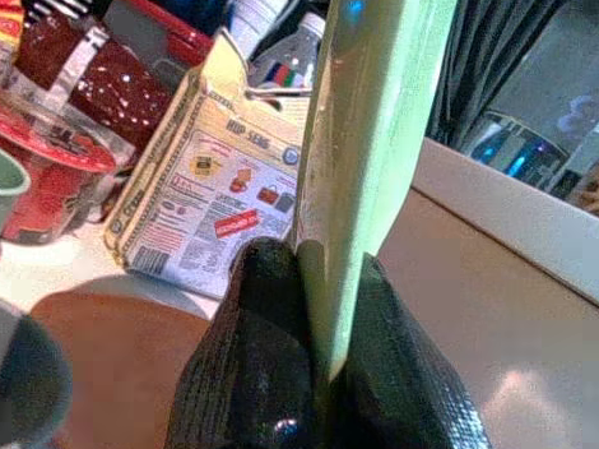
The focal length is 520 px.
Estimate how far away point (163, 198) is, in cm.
43.9
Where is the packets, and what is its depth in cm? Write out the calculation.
Location: (212, 199)
Edge pixels: (166, 280), (264, 100)
Span in the image = sqrt((264 - 166)^2 + (280 - 100)^2) = 205 px
Physical span ≈ 18.5 cm
Depth = focal length * physical span / span in the image = 520 * 18.5 / 205 = 46.9 cm
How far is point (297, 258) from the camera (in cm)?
8.0
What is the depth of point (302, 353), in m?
0.06
